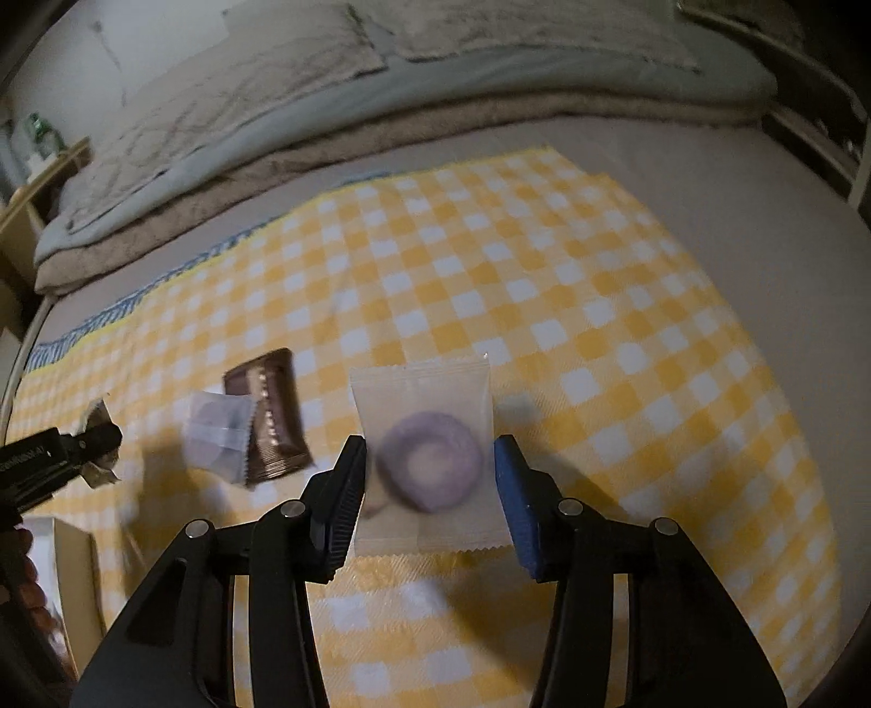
### What width must the gripper clear to close on the small purple sweet at (430, 458)? (in cm)
Around 3.7 centimetres across.

### Find the distance between the yellow checked cloth at (630, 382) and the camera. (in cm)
Looks like 17.0 centimetres.

### Determine whether the small purple sweet at (430, 458) or the brown packet at (276, 448) is closer to the camera.
Pretty sure it's the small purple sweet.

### distance camera the frosted white packet at (430, 498)
(in cm)
That's 11.3 centimetres.

